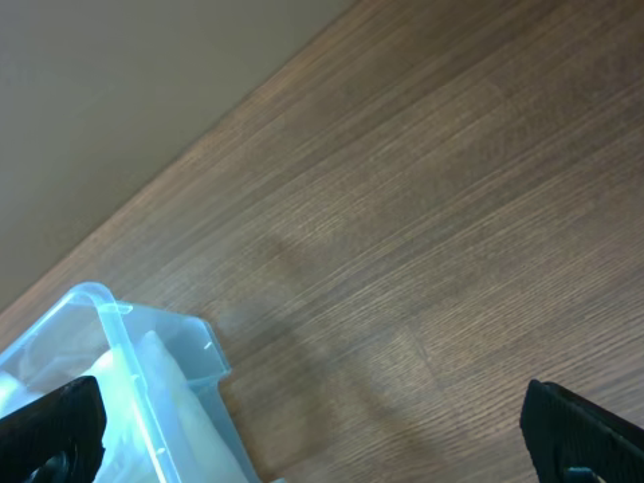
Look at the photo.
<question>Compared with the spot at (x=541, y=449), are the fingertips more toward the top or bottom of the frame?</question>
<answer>The fingertips are nearer the top of the frame than the spot at (x=541, y=449).</answer>
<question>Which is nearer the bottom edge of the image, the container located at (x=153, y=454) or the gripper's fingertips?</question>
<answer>The container located at (x=153, y=454) is closer to the bottom edge than the gripper's fingertips.</answer>
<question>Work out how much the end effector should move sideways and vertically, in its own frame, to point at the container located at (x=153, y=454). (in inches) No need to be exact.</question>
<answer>Shift 4in left and 6in down.</answer>
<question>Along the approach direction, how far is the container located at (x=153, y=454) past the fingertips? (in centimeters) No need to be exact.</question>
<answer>Approx. 11cm.</answer>
